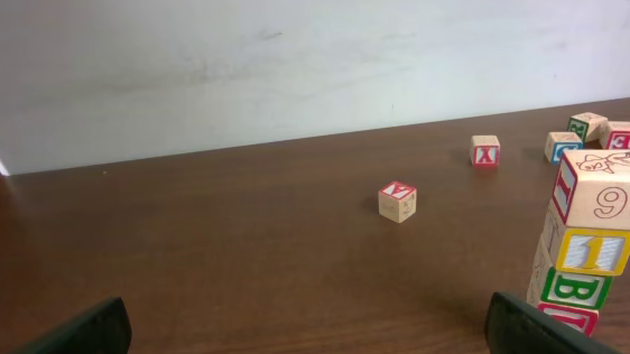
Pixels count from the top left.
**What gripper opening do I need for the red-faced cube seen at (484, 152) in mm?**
About 35 mm.

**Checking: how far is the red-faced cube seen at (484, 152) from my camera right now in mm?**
That's 465 mm.

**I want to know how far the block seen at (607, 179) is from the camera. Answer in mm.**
Its depth is about 162 mm.

